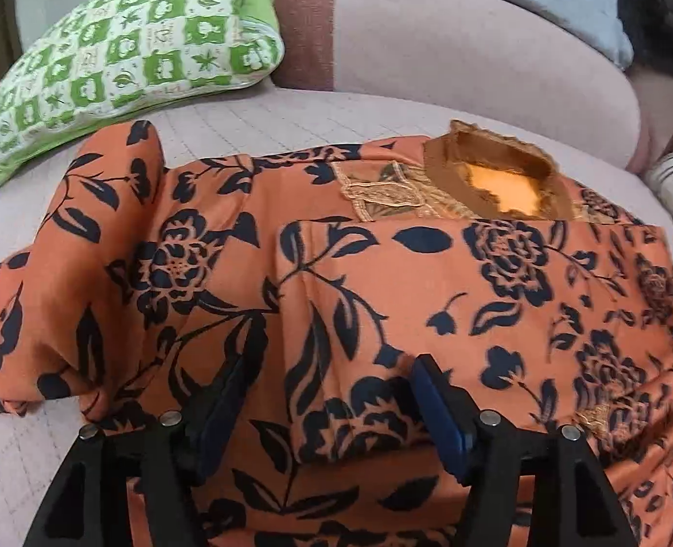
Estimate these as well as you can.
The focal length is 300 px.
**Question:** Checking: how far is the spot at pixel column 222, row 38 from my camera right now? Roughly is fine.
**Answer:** about 246 mm

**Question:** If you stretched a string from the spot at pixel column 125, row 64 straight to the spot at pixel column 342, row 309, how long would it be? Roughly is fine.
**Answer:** about 365 mm

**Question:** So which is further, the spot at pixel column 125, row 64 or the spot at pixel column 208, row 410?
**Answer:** the spot at pixel column 125, row 64

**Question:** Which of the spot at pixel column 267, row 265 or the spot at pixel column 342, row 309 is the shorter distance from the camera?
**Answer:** the spot at pixel column 342, row 309

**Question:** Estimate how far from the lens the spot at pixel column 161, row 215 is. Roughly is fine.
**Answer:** about 175 mm

